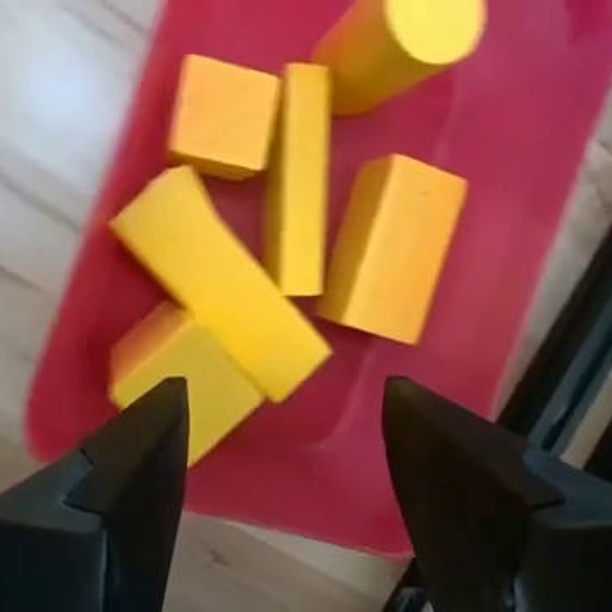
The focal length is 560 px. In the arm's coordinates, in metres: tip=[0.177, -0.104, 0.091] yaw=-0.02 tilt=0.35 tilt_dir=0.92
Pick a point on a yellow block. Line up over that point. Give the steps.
Yellow block: at (172, 230)
Where the gripper would land: (241, 367)
Gap right in the image ≈ -0.016 m
Gap up in the image ≈ 0.037 m
Image right, in the arm's axes = (cos(yaw), sin(yaw)) = (cos(-0.02), sin(-0.02)) = (1.000, -0.020)
Image up, in the arm's axes = (-sin(yaw), cos(yaw)) = (0.020, 1.000)
Move = gap right · image right + gap up · image up = -0.016 · (1.000, -0.020) + 0.037 · (0.020, 1.000) = (-0.015, 0.037) m
Goal = tip + move = (0.177, -0.104) + (-0.015, 0.037) = (0.162, -0.067) m
Distance to move = √((-0.015)² + 0.037²) = 0.040 m
Lined up before the move (within 0.02 m)? 0.040 ≥ 0.02, so no
